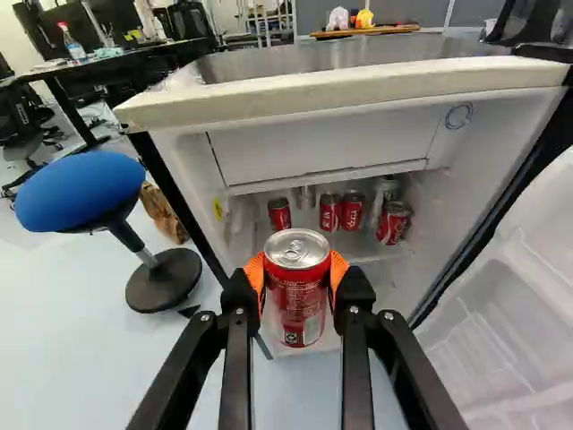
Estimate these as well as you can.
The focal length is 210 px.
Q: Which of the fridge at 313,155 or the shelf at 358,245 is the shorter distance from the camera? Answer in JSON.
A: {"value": "fridge"}
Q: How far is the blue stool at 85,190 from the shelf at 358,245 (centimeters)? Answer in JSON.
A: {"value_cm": 70.1}
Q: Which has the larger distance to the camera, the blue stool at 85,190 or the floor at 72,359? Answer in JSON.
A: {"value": "floor"}
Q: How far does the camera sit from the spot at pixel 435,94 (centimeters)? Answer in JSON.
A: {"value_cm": 19.9}
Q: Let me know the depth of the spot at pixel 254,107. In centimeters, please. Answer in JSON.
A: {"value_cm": 19.2}
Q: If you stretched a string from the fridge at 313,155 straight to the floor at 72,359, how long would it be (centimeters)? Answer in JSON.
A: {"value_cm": 117.2}
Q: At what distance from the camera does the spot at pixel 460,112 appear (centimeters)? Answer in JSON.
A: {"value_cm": 29.4}
